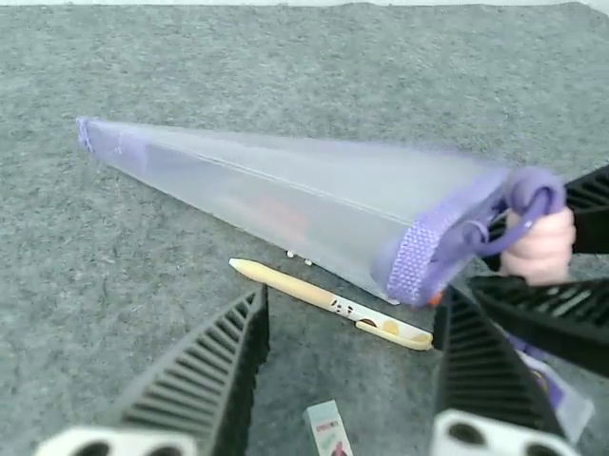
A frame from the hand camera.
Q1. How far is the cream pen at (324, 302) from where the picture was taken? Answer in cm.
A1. roughly 26.5 centimeters

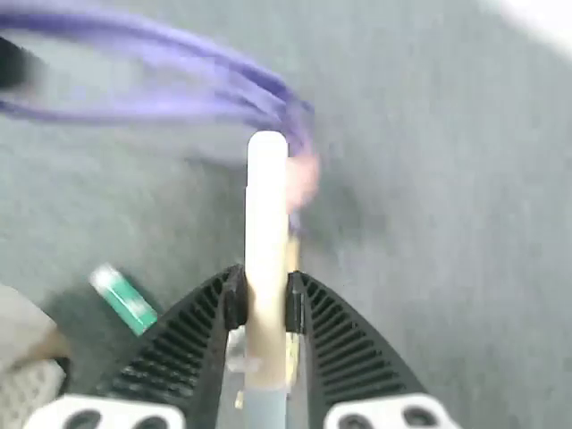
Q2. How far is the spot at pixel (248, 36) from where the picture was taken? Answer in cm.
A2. roughly 41.5 centimeters

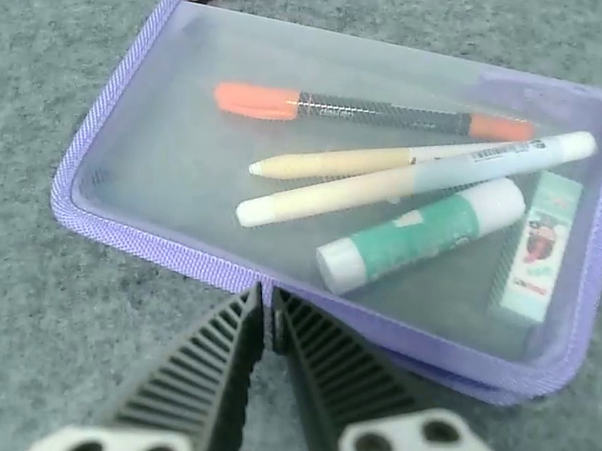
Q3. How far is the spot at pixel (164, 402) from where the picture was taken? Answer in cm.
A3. roughly 8.3 centimeters

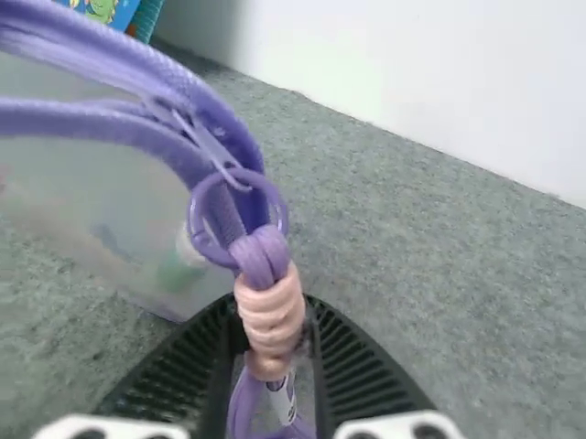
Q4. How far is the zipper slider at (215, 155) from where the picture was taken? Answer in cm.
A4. roughly 10.5 centimeters

